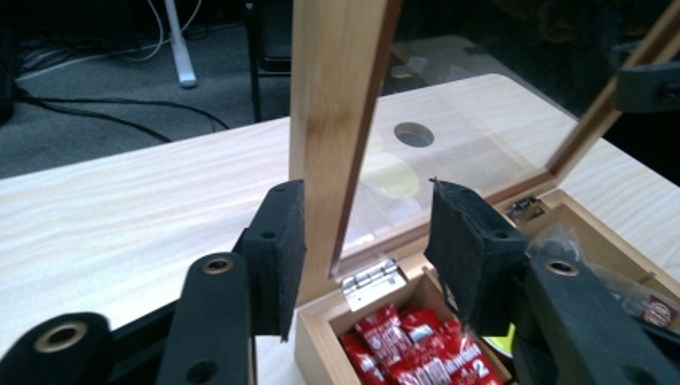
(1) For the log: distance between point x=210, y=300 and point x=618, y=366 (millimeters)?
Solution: 61
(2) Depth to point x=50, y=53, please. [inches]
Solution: 62.6
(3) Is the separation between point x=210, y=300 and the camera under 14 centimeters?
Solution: Yep
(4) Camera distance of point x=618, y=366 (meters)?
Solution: 0.046
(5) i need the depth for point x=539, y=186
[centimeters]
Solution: 26.6
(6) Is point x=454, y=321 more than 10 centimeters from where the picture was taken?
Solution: Yep
